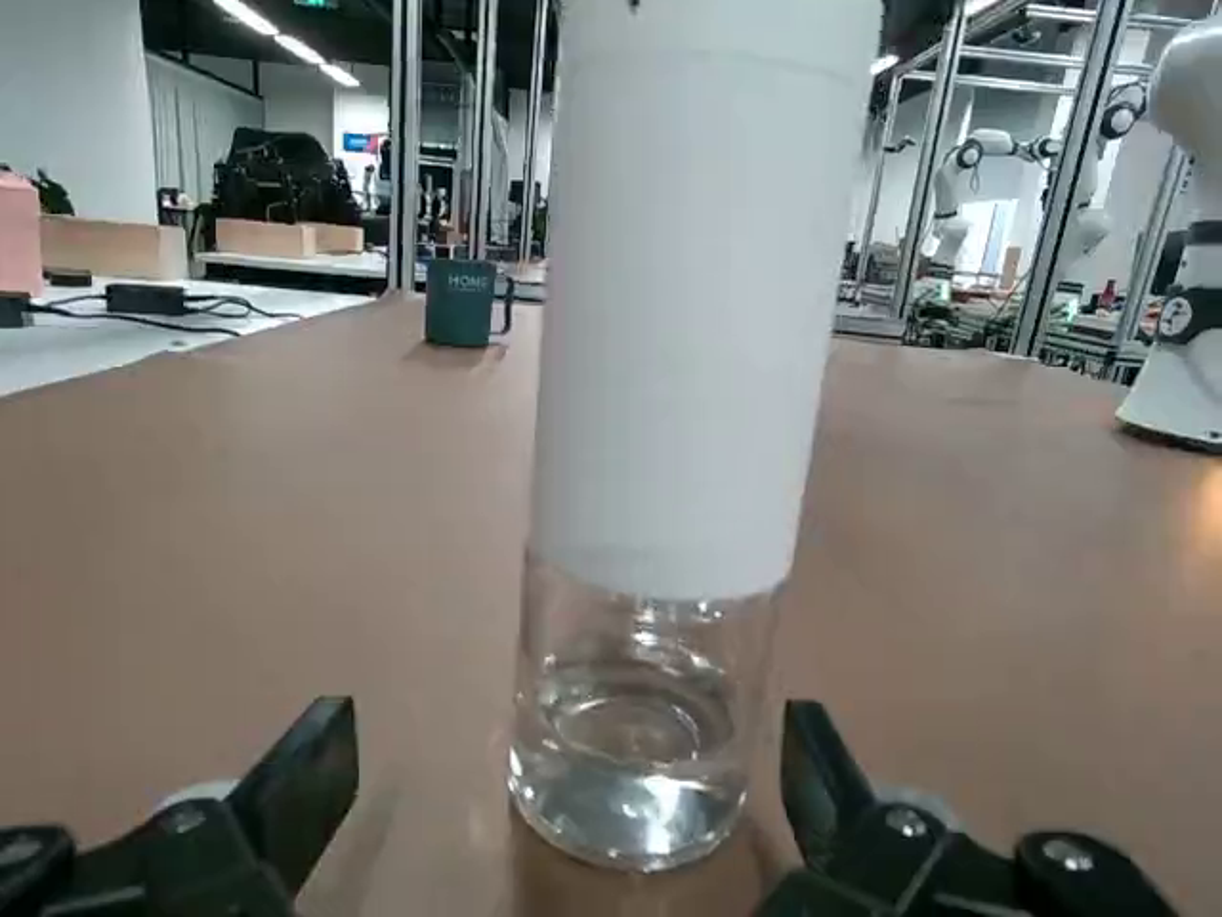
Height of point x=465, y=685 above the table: 0.0 inches
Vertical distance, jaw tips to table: 1.6 inches
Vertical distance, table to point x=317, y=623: 0.0 inches
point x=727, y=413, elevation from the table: 4.2 inches
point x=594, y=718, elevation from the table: 1.6 inches
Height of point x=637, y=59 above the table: 6.4 inches
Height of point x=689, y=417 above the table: 4.2 inches
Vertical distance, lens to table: 5.3 inches
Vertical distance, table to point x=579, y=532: 3.2 inches
